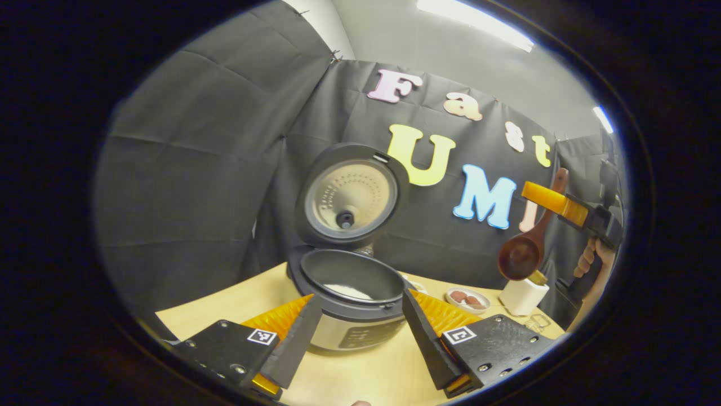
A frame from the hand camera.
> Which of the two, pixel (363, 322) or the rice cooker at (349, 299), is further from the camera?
Farther: the rice cooker at (349, 299)
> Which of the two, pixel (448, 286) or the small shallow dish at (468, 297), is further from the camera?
Farther: pixel (448, 286)
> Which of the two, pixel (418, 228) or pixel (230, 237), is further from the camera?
Farther: pixel (418, 228)
